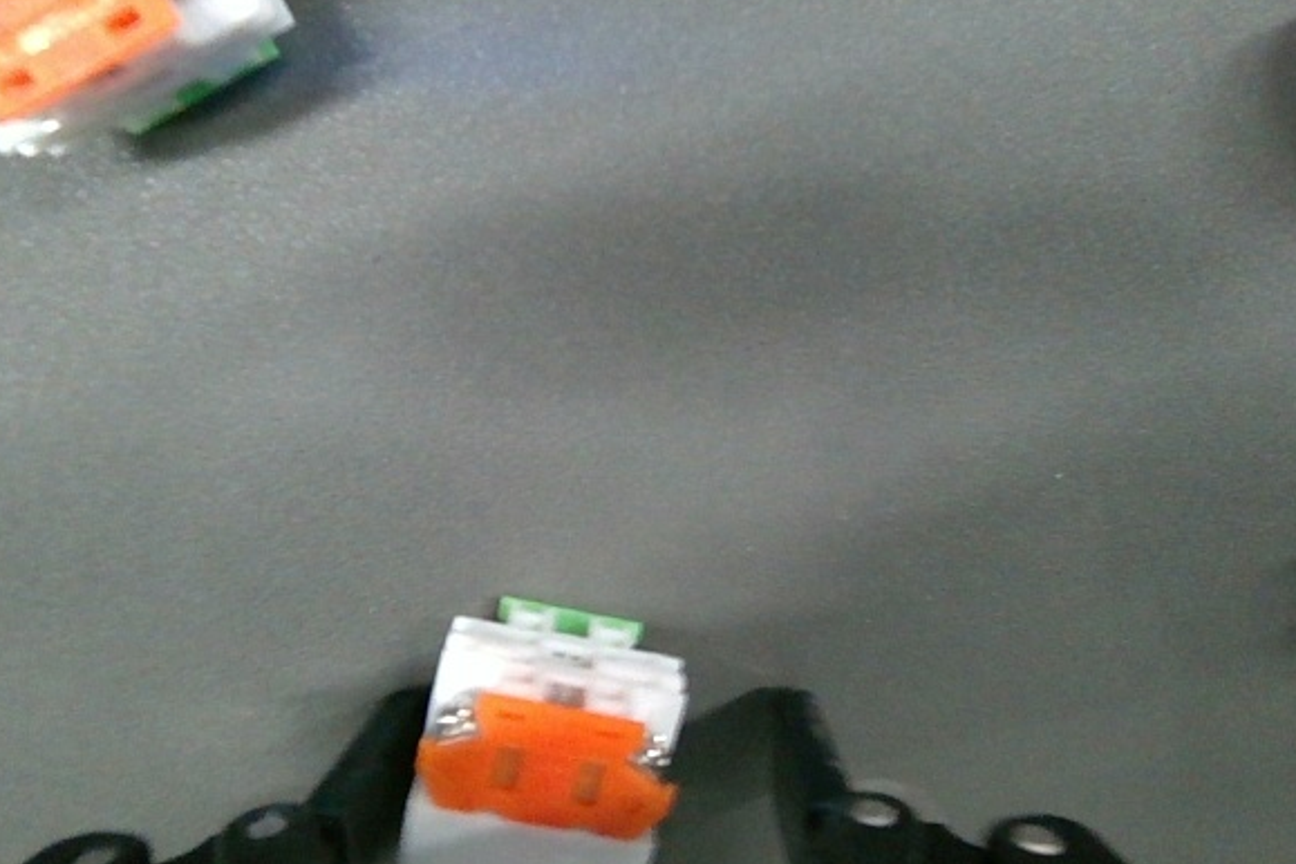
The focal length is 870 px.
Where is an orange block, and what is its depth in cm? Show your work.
Position in the image: (545, 764)
Endpoints: (422, 743), (665, 784)
Span in pixels = sqrt((665 - 422)^2 + (784 - 743)^2) = 246 px
True span ≈ 3.5 cm
Depth = focal length * true span / span in pixels = 870 * 3.5 / 246 = 12.4 cm
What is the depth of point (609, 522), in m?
0.143
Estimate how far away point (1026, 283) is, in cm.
13.4
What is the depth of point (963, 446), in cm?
14.2
